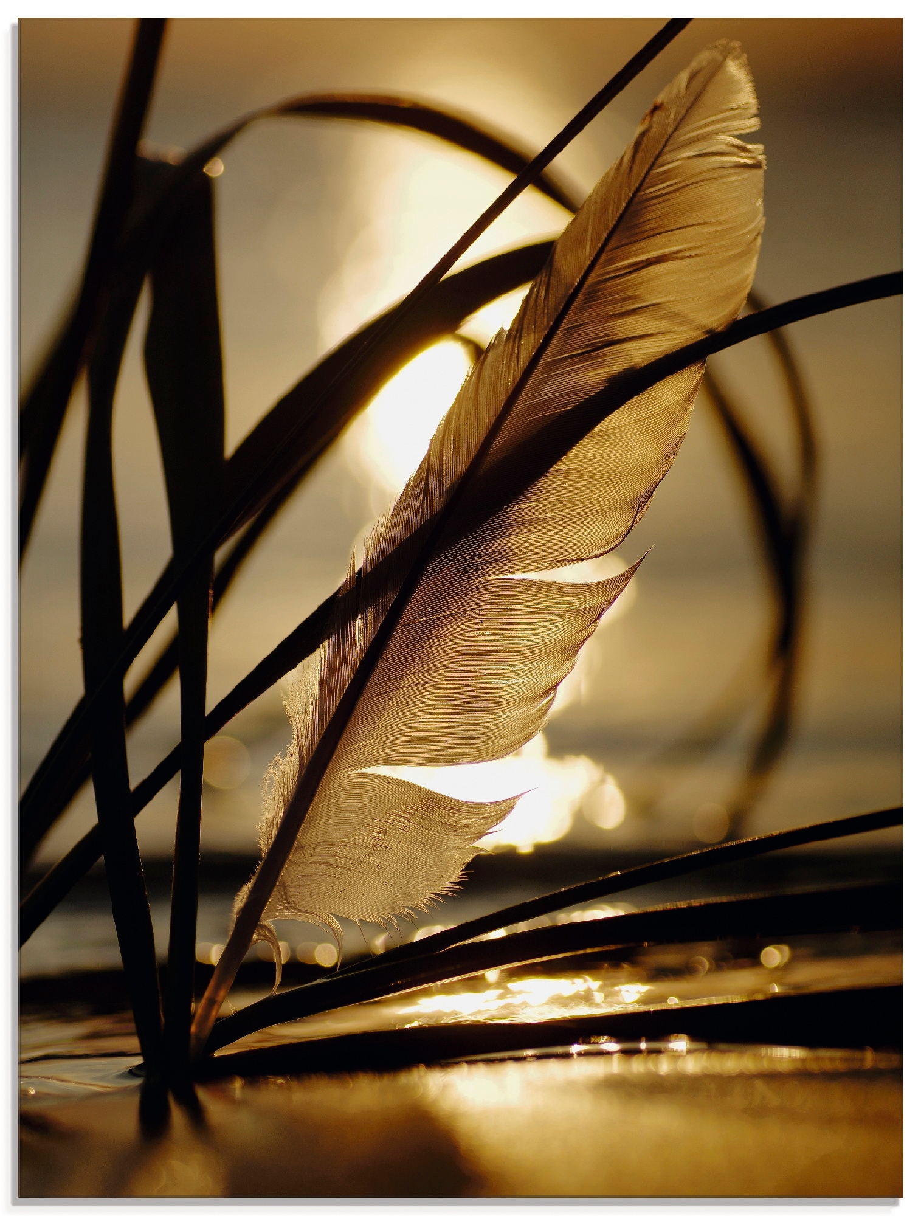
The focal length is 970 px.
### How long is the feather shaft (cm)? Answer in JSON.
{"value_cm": 13.3}

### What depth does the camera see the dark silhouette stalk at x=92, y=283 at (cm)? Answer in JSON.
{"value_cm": 12.6}

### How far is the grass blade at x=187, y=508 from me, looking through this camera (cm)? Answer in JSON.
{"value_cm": 12.2}

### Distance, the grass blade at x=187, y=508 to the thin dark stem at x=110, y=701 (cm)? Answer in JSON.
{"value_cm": 2.6}

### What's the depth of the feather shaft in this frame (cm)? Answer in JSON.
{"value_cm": 11.6}

